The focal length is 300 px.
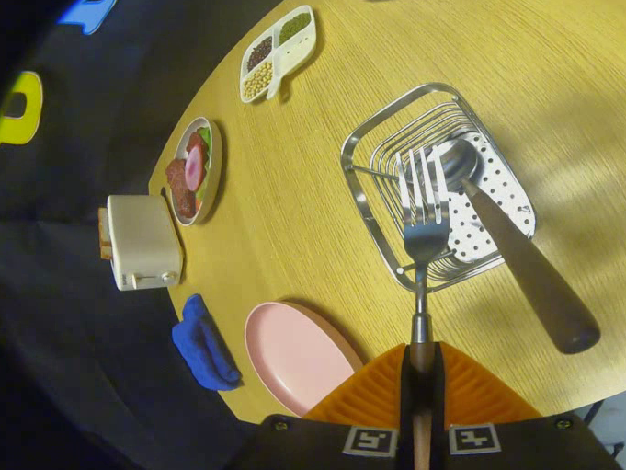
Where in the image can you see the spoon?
(514, 246)

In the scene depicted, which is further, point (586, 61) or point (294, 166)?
point (294, 166)

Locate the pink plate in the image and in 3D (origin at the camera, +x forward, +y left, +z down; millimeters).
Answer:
(290,351), at (357, 39, 165)

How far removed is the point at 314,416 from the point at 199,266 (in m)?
0.50

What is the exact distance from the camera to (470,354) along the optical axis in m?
0.21

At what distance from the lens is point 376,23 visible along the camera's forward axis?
0.26 meters

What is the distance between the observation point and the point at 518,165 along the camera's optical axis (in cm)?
17.7

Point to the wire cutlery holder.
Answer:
(381, 149)

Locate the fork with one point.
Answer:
(424, 255)

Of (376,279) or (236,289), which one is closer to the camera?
(376,279)

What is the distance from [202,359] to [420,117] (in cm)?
52.1

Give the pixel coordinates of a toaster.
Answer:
[142, 241]

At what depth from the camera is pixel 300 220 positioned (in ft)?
1.10

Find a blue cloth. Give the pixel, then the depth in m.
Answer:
(202,343), 0.478 m

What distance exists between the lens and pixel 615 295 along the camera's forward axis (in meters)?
0.13

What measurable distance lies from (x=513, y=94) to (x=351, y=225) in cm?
19.8

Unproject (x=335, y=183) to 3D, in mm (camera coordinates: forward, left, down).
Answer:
(298, -21, -58)

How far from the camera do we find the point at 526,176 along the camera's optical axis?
0.570 feet

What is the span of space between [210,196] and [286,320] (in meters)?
0.25

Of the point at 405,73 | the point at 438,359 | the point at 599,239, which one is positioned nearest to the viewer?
the point at 438,359

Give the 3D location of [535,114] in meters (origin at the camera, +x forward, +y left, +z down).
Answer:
(0.163, -0.157, -0.108)

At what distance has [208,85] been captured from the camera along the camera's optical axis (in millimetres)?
551

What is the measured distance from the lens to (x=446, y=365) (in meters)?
0.11
